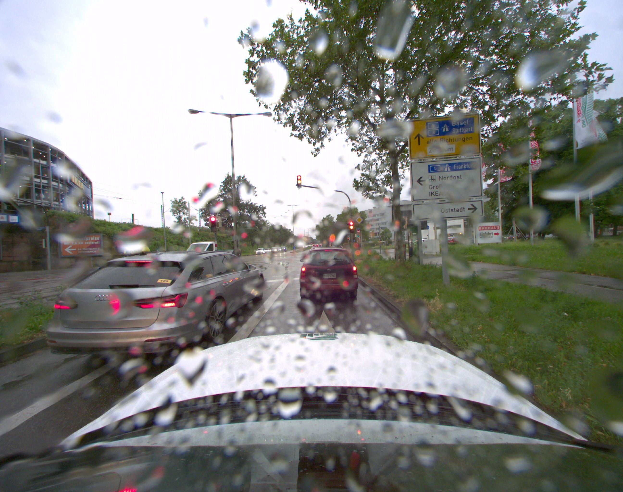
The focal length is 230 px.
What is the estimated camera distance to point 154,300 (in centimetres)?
291

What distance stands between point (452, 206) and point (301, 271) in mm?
4674

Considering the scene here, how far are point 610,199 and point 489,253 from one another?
7.66 m

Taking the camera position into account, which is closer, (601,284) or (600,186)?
(601,284)

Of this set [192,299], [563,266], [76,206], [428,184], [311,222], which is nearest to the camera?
[192,299]

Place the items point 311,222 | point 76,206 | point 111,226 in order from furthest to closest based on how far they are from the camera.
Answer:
1. point 76,206
2. point 111,226
3. point 311,222

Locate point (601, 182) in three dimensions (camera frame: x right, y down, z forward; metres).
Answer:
(9.40, -2.02, 7.69)

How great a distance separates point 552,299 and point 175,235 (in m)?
55.3

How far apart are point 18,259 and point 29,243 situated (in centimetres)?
191

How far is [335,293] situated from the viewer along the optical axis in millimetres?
6060

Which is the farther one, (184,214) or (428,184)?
(184,214)

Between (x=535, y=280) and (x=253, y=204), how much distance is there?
62.8 metres

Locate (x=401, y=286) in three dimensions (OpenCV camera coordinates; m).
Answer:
(2.55, 1.23, 6.94)

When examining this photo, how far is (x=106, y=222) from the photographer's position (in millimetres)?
34052

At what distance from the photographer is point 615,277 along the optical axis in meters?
7.36

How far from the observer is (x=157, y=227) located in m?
47.0

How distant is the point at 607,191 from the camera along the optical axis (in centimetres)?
771

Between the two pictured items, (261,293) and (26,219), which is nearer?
(261,293)

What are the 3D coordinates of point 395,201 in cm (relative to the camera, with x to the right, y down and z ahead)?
(241, -129, 707)

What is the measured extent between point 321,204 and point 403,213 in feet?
34.3

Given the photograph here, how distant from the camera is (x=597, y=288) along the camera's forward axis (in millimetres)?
6153

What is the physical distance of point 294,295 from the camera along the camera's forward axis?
20.2 ft

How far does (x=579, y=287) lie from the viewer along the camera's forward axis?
6.41m
